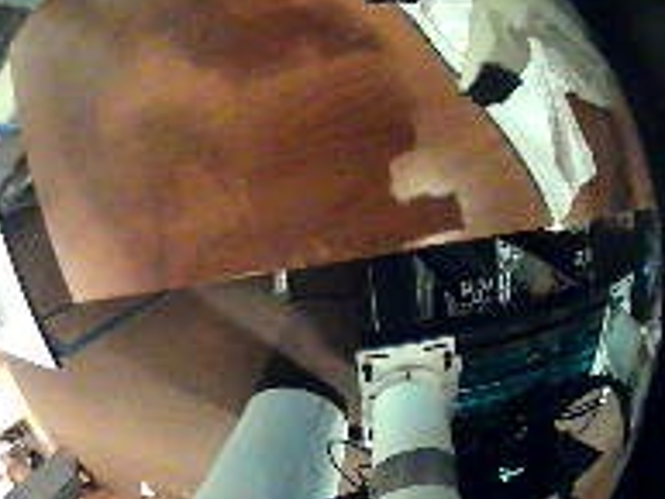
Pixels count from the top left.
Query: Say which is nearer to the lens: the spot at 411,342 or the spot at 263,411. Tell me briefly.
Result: The spot at 411,342 sits closer.
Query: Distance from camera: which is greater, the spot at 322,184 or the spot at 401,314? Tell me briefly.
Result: It's the spot at 401,314.
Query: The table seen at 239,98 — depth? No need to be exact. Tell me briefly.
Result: Looks like 23cm.
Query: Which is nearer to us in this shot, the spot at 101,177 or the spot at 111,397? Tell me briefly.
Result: The spot at 101,177 sits closer.
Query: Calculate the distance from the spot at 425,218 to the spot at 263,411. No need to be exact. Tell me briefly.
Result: ~104cm
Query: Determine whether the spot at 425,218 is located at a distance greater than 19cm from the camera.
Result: yes
